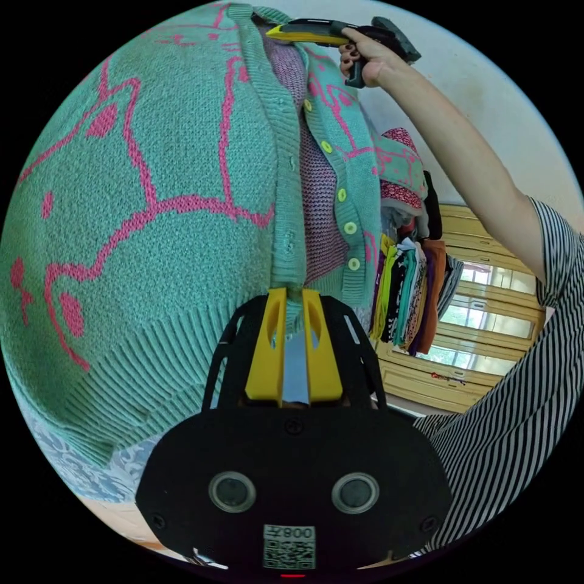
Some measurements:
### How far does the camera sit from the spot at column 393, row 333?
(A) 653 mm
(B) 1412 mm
A

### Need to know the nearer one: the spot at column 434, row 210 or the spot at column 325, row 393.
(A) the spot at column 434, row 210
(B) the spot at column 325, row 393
B

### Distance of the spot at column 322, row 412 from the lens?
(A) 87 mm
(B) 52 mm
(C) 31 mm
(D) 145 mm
B

